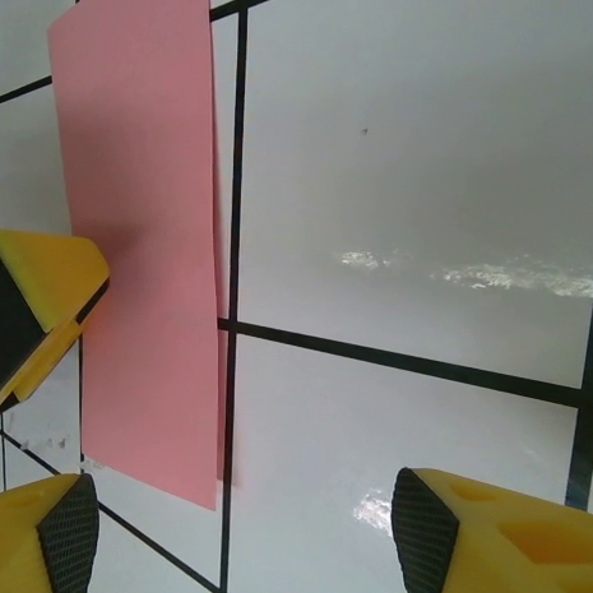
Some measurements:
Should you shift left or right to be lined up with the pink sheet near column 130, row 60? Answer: left
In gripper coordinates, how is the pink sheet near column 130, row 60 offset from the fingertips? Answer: 4.3 cm to the left; 7.3 cm up; 14.9 cm forward
